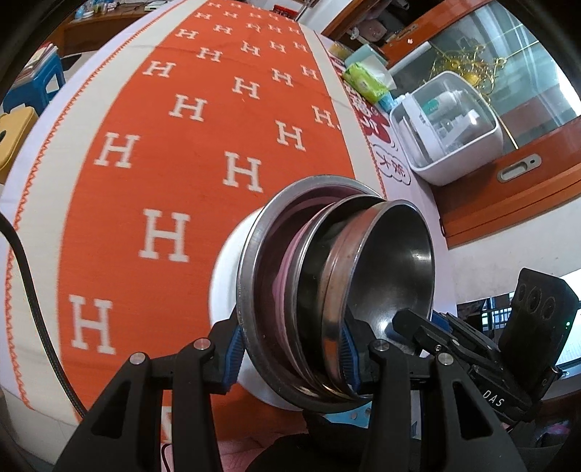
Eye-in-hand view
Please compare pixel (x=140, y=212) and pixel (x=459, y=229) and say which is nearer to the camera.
Pixel (x=140, y=212)
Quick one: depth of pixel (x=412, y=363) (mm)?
67 mm
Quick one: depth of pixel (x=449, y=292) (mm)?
447 mm
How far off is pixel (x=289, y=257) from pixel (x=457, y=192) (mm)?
641 mm
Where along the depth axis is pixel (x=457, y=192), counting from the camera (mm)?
491 mm
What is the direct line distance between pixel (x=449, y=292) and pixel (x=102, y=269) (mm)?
645 mm
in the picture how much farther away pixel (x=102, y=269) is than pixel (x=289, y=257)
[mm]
41 mm
